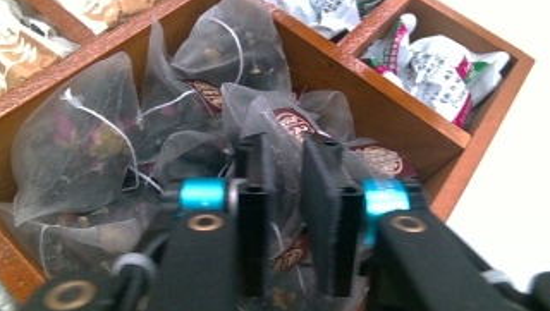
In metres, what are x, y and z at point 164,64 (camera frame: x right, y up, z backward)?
(-0.041, 0.033, -0.135)

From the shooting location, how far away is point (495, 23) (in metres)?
0.27

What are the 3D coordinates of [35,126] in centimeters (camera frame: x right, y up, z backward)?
(-7.7, 0.9, -11.6)

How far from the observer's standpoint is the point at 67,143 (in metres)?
0.11

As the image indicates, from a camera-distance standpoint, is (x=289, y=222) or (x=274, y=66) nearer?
(x=289, y=222)

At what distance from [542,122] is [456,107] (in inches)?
4.50

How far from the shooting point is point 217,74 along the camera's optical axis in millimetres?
138

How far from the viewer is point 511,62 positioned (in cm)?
17.1

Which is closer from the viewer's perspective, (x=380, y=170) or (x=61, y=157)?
(x=61, y=157)

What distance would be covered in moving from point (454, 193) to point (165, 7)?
127 mm

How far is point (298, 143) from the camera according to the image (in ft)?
0.37

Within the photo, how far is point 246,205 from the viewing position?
0.261ft

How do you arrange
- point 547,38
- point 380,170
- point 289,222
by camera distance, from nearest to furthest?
1. point 289,222
2. point 380,170
3. point 547,38

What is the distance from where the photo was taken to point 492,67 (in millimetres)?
168

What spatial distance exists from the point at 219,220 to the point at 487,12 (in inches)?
11.00

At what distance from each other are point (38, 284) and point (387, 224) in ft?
0.28

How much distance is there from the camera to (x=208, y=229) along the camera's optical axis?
0.225 feet

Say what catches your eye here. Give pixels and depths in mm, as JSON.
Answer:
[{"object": "pyramid tea bag", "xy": [279, 131], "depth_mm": 119}]
